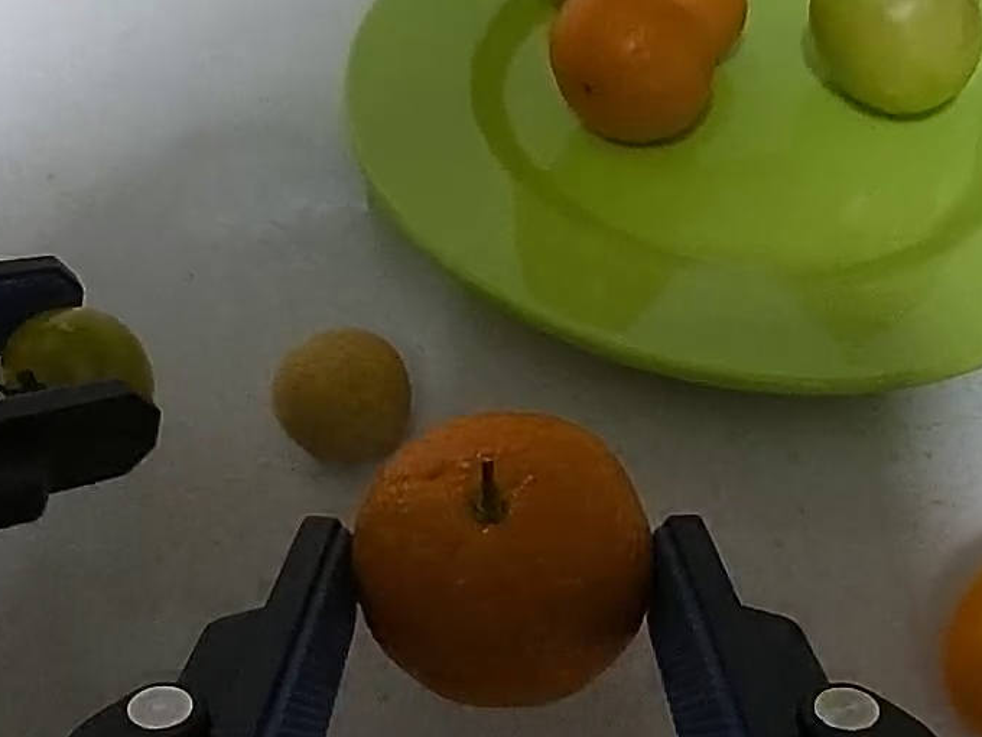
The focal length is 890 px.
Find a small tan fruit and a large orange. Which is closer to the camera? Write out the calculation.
Small tan fruit: at (341, 393), depth ≈ 16.8 cm
Large orange: at (504, 557), depth ≈ 10.0 cm
Comparison: 10.0 < 16.8
Answer: large orange
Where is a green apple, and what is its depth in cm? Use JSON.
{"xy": [897, 25], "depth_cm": 20.7}
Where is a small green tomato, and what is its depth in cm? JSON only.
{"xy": [85, 350], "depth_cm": 13.9}
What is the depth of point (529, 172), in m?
0.221
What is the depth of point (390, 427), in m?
0.171
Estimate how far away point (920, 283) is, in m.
0.186
